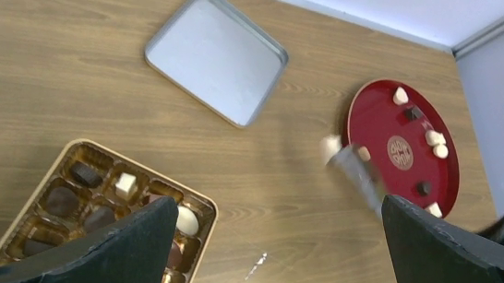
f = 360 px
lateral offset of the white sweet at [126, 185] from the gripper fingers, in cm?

left 17.6 centimetres

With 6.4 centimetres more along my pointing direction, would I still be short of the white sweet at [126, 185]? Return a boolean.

true

